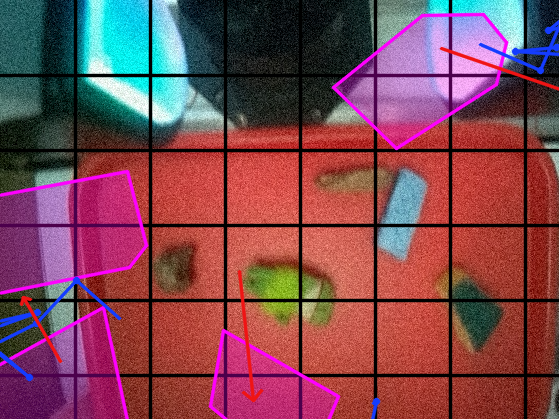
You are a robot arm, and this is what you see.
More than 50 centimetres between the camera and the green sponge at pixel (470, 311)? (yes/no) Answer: No.
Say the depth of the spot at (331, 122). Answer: 27.4 centimetres from the camera.
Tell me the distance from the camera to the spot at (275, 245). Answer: Roughly 28.2 centimetres from the viewpoint.
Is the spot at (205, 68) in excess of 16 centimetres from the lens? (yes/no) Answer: Yes.
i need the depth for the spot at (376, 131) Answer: Somewhere near 26.1 centimetres.
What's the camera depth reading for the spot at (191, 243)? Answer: 28.8 centimetres, roughly.
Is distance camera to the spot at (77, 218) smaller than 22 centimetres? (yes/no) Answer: No.
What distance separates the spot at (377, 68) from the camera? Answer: Looks like 27.2 centimetres.
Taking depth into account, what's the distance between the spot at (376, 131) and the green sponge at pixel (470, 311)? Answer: Around 15.6 centimetres, point to point.
